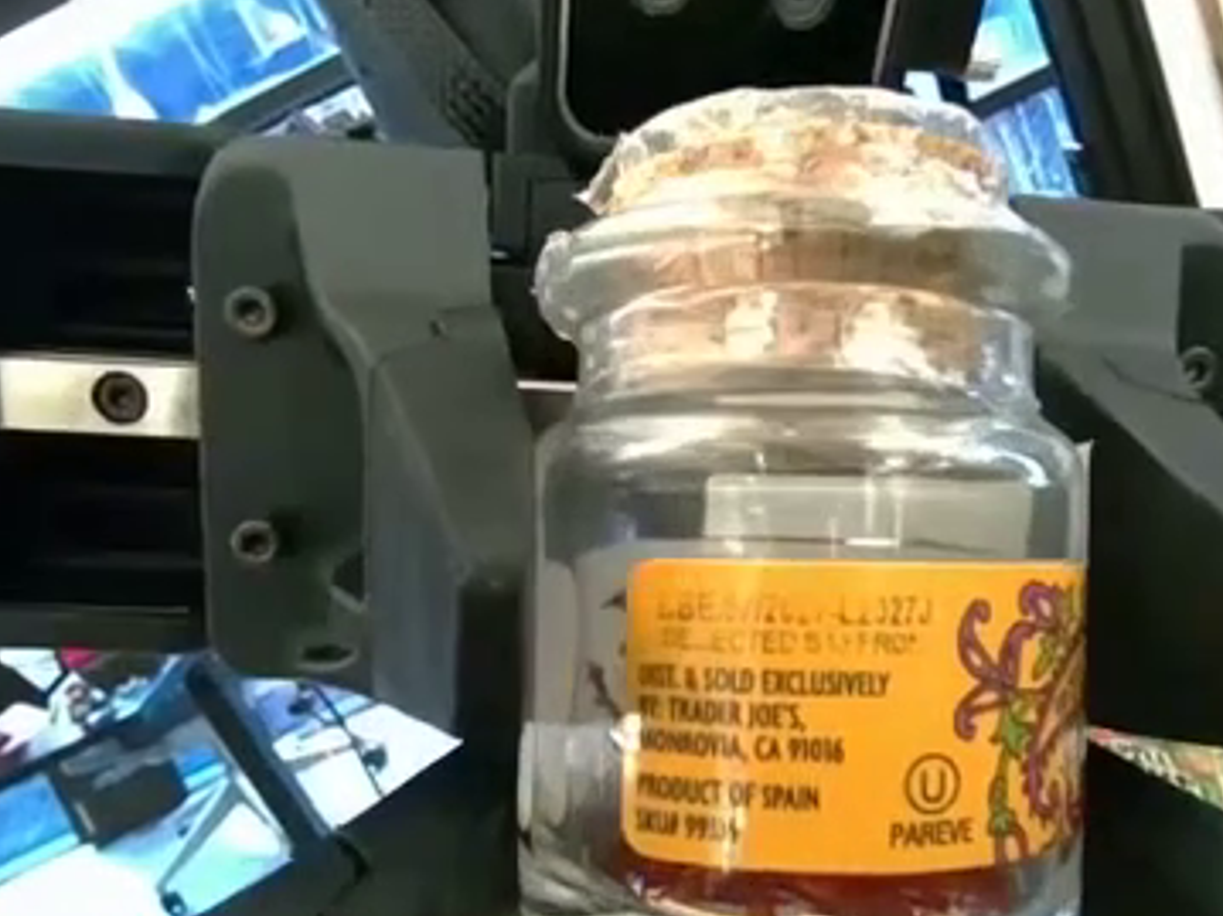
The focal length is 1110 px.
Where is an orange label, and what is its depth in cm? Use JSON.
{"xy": [853, 744], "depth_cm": 6.5}
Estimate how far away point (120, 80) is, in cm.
272.3
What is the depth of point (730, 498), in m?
0.067
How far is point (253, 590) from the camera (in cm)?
12.2
